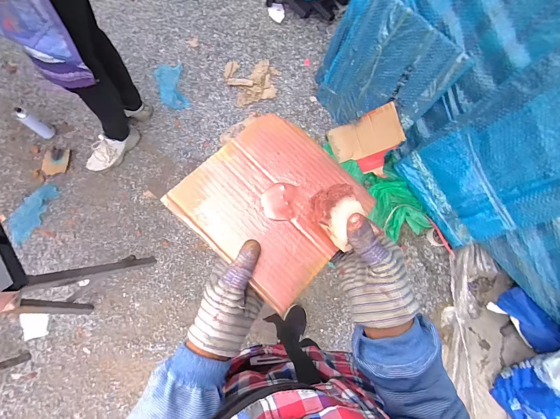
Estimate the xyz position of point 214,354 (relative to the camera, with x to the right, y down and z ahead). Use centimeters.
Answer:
(-6.4, 14.2, 28.5)

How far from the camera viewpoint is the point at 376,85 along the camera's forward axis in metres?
1.141

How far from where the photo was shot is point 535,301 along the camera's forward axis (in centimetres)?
106.7

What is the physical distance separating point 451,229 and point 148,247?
122.0 centimetres

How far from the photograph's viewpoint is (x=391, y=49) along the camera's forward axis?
1.065 m

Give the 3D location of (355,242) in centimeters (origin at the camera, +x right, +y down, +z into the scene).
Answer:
(7.4, 3.2, 28.7)

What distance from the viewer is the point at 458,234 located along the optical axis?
113.2cm

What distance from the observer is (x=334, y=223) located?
29.1cm

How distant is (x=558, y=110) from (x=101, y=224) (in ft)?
5.288

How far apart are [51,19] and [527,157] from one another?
1.331m

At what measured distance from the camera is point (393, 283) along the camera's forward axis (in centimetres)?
28.0

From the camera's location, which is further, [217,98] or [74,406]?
[217,98]

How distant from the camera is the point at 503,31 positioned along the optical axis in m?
0.861

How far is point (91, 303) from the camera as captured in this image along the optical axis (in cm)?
114.6

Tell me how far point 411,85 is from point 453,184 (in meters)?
0.388

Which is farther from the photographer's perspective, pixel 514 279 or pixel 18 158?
pixel 18 158

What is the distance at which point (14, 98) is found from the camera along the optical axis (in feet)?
4.551

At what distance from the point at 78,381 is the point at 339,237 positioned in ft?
4.279

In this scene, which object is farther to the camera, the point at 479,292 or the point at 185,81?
the point at 185,81

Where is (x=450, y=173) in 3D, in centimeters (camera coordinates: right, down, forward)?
(61.9, -13.0, 105.7)

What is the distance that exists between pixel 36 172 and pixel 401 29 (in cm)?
159.5
